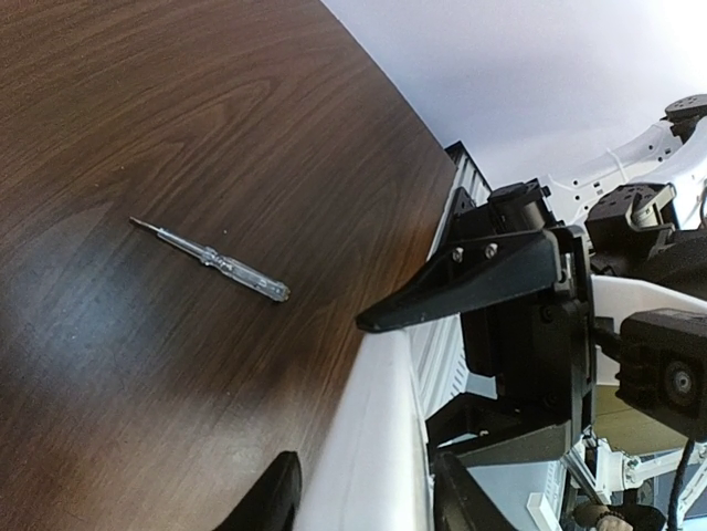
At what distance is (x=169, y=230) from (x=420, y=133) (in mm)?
441

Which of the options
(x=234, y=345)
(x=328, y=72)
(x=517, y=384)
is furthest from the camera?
(x=328, y=72)

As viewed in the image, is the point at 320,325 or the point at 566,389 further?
the point at 320,325

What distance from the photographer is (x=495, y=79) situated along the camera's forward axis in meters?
0.527

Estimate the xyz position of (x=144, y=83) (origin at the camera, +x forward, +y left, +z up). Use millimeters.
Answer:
(244, 182, 160)

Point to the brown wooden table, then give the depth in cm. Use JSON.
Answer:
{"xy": [166, 133], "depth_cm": 25.2}

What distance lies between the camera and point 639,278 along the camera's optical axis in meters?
0.170

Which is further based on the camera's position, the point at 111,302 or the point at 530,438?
the point at 111,302

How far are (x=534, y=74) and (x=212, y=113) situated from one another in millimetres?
493

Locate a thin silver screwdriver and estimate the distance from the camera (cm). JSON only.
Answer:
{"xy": [210, 260], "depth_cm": 25.0}

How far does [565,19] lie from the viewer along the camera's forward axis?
0.415m

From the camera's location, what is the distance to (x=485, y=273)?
0.421 ft

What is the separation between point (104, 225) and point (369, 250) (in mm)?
253

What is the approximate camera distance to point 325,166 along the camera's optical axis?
37.5cm

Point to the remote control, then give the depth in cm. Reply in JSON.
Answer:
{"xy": [381, 431], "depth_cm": 8.9}

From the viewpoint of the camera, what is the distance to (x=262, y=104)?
1.098 feet

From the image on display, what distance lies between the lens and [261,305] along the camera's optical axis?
27.5 cm

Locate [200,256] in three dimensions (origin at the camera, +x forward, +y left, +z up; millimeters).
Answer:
(246, 116, 14)

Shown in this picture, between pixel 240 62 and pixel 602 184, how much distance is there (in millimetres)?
426

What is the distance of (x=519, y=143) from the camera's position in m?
0.603
